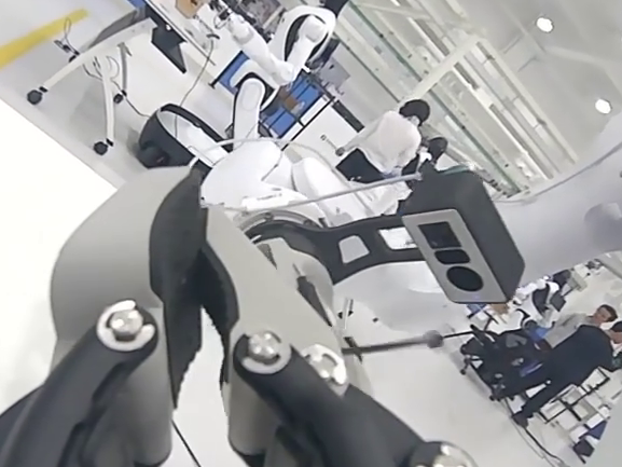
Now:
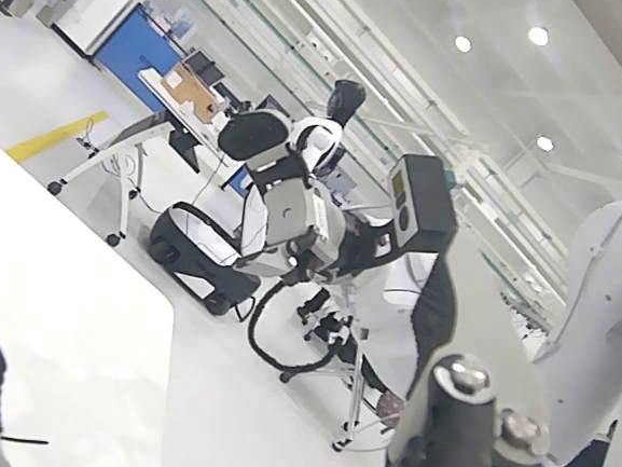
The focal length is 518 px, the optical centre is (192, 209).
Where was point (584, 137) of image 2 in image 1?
[586, 17]
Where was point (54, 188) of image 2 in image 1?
[33, 97]
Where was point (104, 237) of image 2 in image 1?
[91, 146]
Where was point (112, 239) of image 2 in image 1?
[99, 147]
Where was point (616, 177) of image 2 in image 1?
[615, 58]
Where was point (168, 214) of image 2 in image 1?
[156, 117]
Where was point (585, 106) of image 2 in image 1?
out of view
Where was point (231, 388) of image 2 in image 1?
hidden
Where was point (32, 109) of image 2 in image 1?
[5, 13]
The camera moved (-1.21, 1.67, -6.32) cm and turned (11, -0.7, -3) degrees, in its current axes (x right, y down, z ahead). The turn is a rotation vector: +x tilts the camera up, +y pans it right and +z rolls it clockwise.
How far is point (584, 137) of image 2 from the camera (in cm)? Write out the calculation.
Match in image 1: (586, 17)
Lens distortion: too large to triangulate
Depth by eye ≈ 498.3 cm
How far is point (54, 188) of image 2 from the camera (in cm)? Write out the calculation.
Match in image 1: (33, 97)
Lens distortion: small
Without the rotation = (33, 97) rotated by (-11, 0.7, 3) degrees = (47, 191)
Parallax in x = 47 − 54 = -7 px, too small to triangulate
Depth by eye ≈ 258.4 cm
